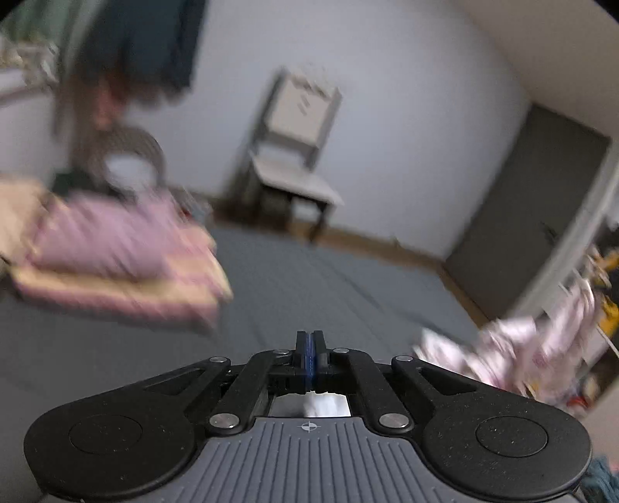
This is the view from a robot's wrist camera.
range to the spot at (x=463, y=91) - 1658 mm
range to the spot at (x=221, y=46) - 1096 mm
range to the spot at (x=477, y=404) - 62 mm
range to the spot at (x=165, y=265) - 299 mm
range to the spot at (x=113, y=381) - 217 mm
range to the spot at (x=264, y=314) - 383 mm
